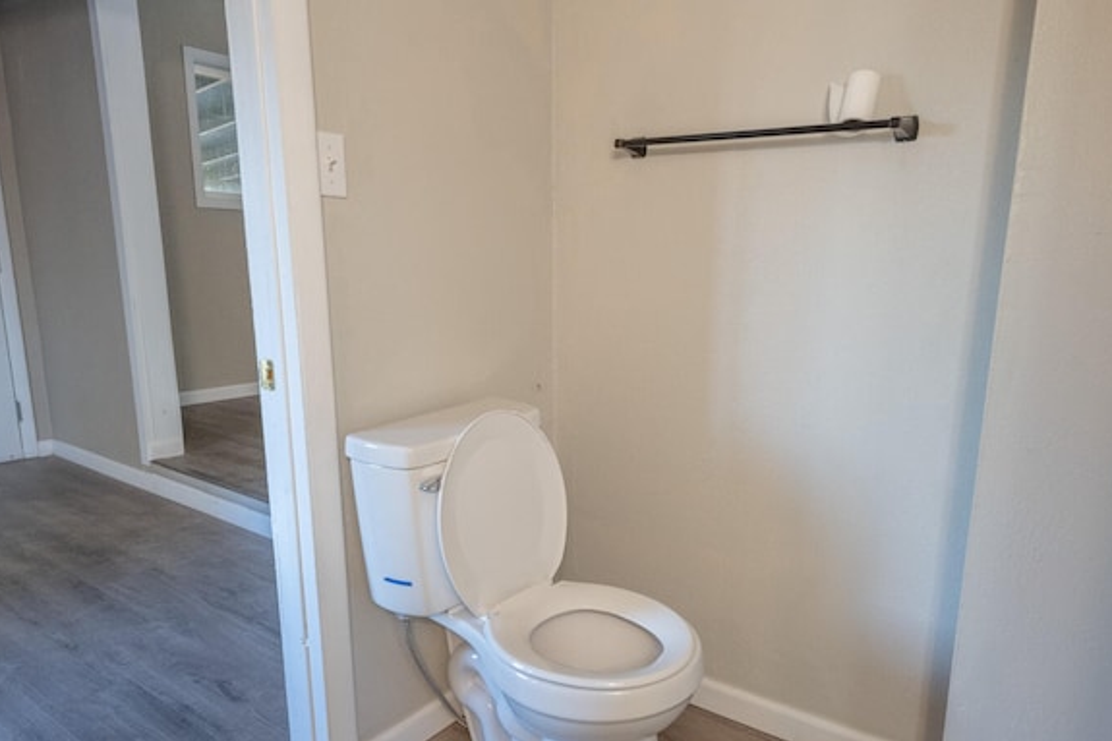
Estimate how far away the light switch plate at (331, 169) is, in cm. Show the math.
Opposite edges: (330, 132), (333, 198)
True span ≈ 12.6 cm
Span in pixels = sqrt((333 - 330)^2 + (198 - 132)^2) = 66 px
Focal length ≈ 740 px
Distance = focal length * true span / span in pixels = 740 * 12.6 / 66 = 141.3 cm
